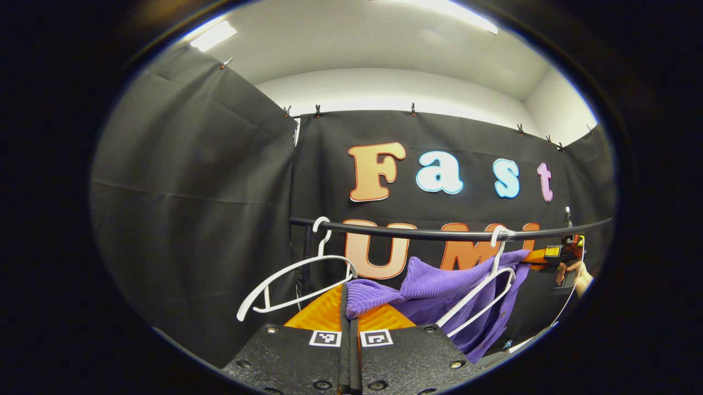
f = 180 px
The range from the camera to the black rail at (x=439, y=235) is 9.2 inches.
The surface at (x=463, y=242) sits 24.1 inches from the camera.
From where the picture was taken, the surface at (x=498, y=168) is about 24.0 inches away.
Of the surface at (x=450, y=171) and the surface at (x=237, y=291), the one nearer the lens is the surface at (x=237, y=291).
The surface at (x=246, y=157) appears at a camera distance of 23.6 inches.
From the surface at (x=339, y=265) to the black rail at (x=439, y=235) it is 26.7 inches.
